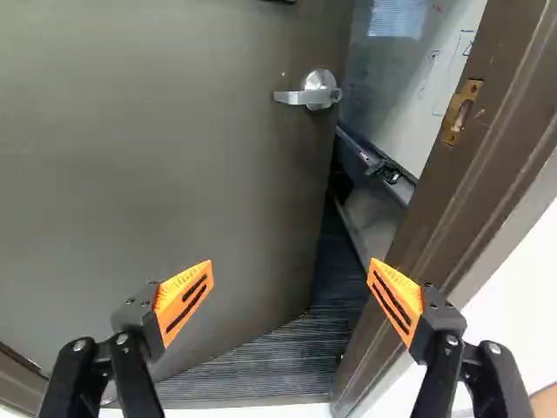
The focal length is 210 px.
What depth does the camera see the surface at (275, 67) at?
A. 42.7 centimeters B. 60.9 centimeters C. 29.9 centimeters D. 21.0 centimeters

A.

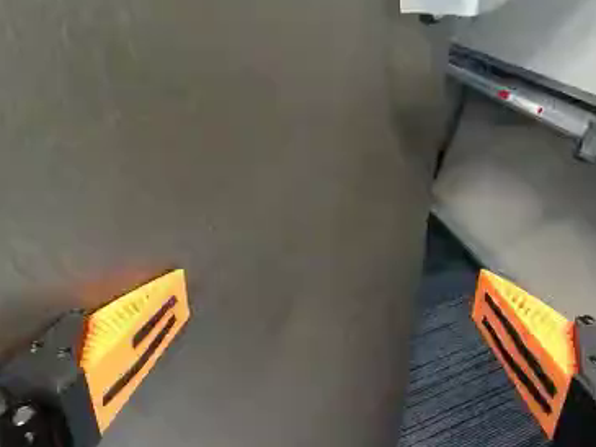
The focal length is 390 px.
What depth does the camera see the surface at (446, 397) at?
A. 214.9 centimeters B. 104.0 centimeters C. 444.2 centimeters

B.

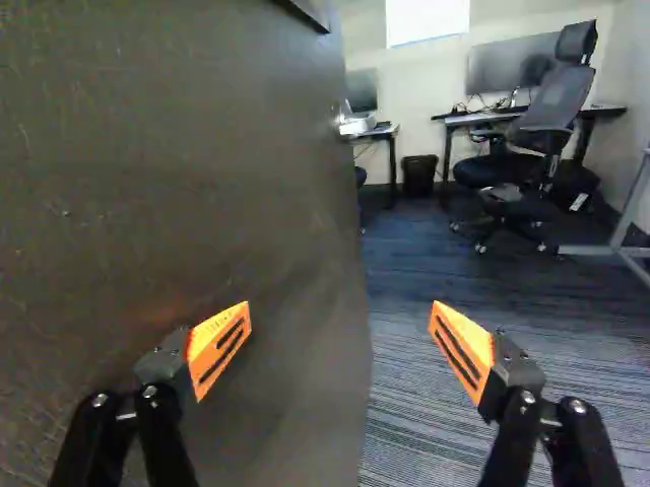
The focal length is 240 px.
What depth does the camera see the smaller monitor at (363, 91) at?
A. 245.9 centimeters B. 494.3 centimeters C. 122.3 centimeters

A.

